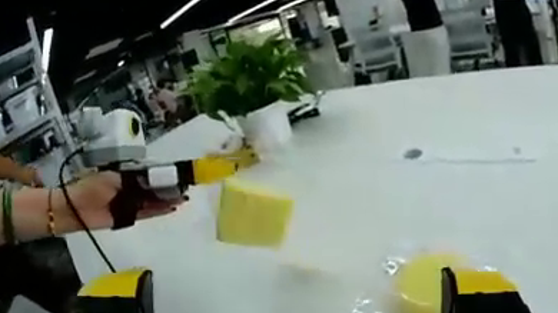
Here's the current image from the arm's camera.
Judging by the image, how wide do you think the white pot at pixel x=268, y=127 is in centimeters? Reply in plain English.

The white pot at pixel x=268, y=127 measures 12.9 cm across.

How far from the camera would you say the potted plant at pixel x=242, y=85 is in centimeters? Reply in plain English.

The distance between the lens and the potted plant at pixel x=242, y=85 is 73.5 cm.

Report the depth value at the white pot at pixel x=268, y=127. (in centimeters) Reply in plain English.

In camera coordinates, the white pot at pixel x=268, y=127 has a depth of 85.1 cm.

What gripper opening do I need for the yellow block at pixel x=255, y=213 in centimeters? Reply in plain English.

The yellow block at pixel x=255, y=213 is roughly 7.7 cm across.

